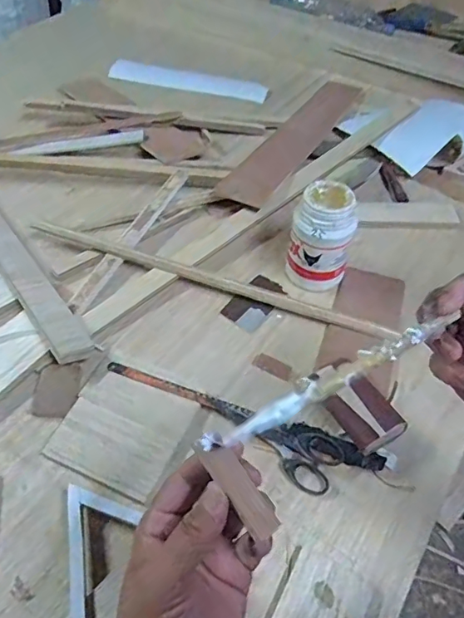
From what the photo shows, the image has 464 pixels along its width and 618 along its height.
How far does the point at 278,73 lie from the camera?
3.371ft

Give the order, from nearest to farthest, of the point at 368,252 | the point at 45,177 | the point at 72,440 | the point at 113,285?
the point at 72,440 < the point at 113,285 < the point at 368,252 < the point at 45,177

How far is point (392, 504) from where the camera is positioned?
0.479 meters

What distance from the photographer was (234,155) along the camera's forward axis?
0.844m

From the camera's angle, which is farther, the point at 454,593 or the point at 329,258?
the point at 454,593

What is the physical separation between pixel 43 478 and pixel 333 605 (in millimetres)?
298

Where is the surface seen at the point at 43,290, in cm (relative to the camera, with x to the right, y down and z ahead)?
(-23.0, -2.3, 59.1)

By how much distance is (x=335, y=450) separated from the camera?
0.500m

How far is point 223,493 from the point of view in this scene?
0.258 meters

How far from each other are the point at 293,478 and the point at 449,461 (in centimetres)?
17.9

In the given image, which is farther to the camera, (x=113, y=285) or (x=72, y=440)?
(x=113, y=285)

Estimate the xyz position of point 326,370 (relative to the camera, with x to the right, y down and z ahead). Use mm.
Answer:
(107, 69, 548)

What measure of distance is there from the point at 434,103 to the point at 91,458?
753 millimetres

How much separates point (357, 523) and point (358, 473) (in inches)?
1.91

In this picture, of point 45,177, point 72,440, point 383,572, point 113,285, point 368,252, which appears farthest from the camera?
point 45,177

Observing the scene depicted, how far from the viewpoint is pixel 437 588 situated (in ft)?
3.730

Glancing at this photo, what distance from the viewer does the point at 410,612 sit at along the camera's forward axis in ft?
3.615

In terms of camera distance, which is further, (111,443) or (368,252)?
(368,252)

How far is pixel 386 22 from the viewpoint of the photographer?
1056 mm

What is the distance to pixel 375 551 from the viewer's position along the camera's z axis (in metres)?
0.452

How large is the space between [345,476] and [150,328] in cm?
28.2

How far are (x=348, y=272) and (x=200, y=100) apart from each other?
482 millimetres

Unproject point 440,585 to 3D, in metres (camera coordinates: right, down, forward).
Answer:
(0.492, 0.653, 1.142)
